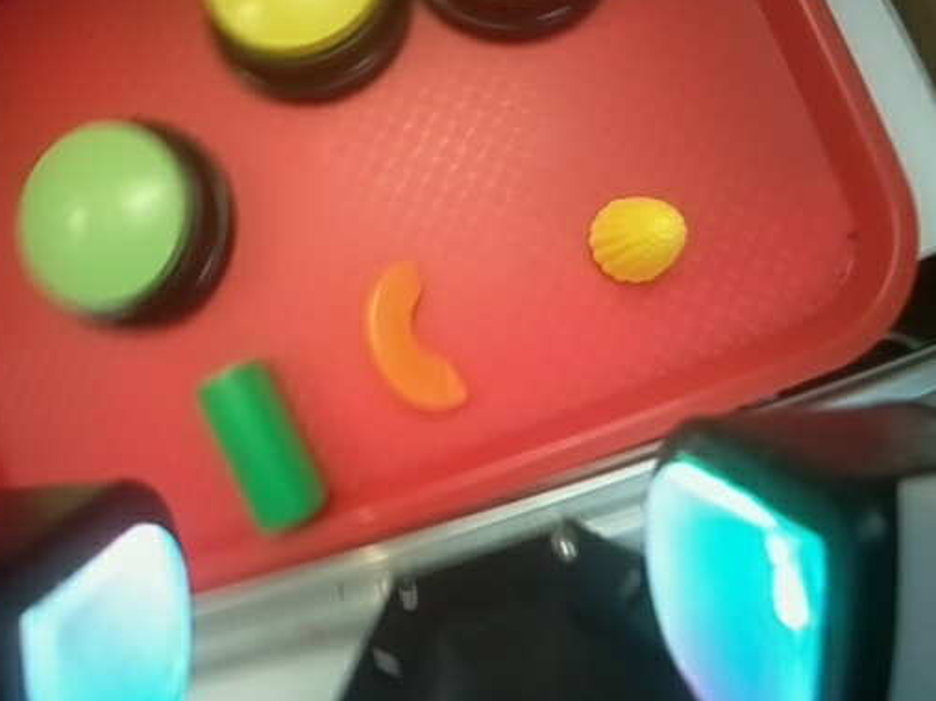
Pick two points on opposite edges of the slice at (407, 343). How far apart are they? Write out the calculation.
Real size ≈ 5.6 cm
Edges: (380, 276), (435, 411)
Apparent size = √((435 − 380)² + (411 − 276)²) = 146 px
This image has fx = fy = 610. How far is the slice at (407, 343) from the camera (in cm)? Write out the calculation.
Distance from the camera = focal length × real size ÷ apparent size = 610 × 5.6 ÷ 146 = 23.4 cm
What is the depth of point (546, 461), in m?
0.226
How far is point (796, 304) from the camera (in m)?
0.235
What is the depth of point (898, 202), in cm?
22.2
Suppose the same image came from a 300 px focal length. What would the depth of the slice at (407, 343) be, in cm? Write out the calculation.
Distance from the camera = focal length × real size ÷ apparent size = 300 × 5.6 ÷ 146 = 11.5 cm
